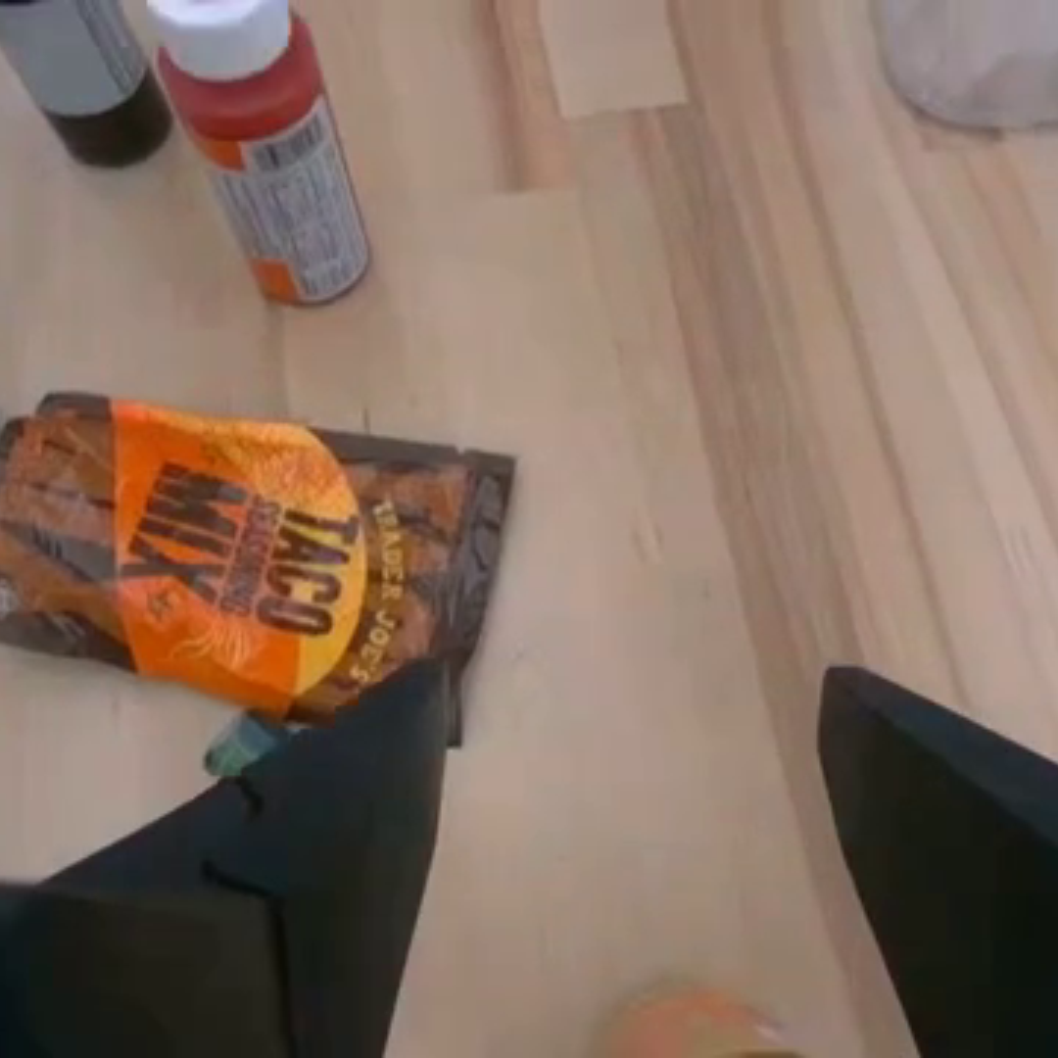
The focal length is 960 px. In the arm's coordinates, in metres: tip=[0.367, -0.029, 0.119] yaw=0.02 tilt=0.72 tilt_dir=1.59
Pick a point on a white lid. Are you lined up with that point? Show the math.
White lid: at (233, 54)
Where the gripper would land if it went straight down: (603, 803)
Error right in the image ~ -0.079 m
Error up in the image ~ 0.141 m
Image right, in the arm's axes = (cos(yaw), sin(yaw)) = (cos(0.02), sin(0.02)) = (1.000, 0.020)
Image up, in the arm's axes = (-sin(yaw), cos(yaw)) = (-0.020, 1.000)
Move = error right * image right + error up * image up = -0.079 * (1.000, 0.020) + 0.141 * (-0.020, 1.000) = (-0.082, 0.139) m
Goal = tip + move = (0.367, -0.029) + (-0.082, 0.139) = (0.285, 0.110) m
Distance to move = sqrt((-0.082)**2 + 0.139**2) = 0.161 m
Lined up (within 0.02 m)? 0.161 >= 0.02, so no
